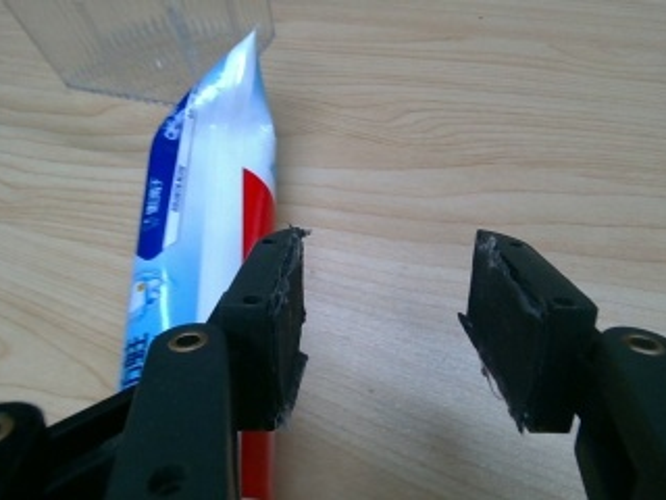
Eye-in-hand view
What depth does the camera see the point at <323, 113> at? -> 8.6 inches
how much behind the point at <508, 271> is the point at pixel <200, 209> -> 2.4 inches
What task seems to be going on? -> Possibly picking up the package
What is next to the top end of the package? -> A clear plastic container
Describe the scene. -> A black two-fingered gripper is open above a light wood-grain surface. A shiny blue, white and red plastic package lies on the left, partly hidden by the left finger. Part of a clear, ridged plastic container is visible at the top left.
